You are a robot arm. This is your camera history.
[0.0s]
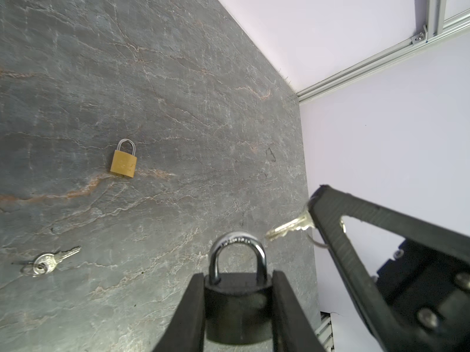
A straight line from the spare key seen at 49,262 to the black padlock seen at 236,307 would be 7.4 in long.
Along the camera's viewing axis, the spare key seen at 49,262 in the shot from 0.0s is 6.7 in out.
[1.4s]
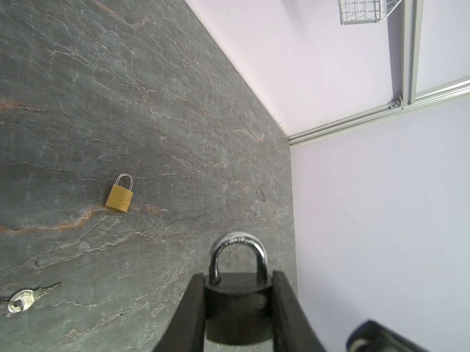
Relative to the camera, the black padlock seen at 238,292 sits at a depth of 3.1 in.
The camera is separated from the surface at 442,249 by 19.9 in.
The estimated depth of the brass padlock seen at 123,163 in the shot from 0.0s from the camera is 8.6 in.
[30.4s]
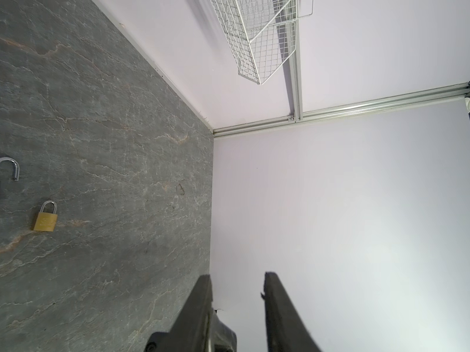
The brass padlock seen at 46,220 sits 11.4 in from the camera.
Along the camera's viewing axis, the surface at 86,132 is 14.3 in out.
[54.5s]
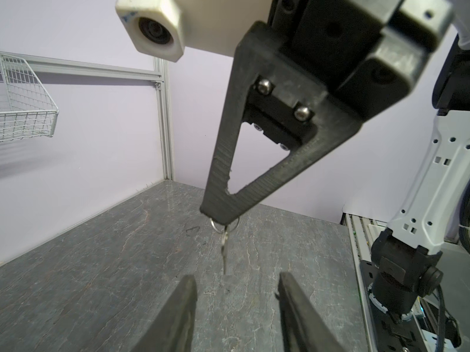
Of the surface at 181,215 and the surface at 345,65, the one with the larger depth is the surface at 181,215.
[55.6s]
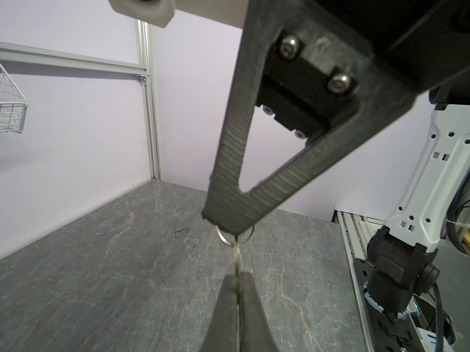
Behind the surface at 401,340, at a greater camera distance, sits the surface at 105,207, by 11.7 in.
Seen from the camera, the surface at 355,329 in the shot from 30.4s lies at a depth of 25.4 in.
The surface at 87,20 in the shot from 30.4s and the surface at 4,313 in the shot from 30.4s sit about 18.3 in from each other.
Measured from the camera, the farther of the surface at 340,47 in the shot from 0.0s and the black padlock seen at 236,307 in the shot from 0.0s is the surface at 340,47 in the shot from 0.0s.
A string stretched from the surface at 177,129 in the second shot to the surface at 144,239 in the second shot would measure 6.6 in.
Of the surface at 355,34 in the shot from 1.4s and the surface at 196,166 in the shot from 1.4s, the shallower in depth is the surface at 196,166 in the shot from 1.4s.
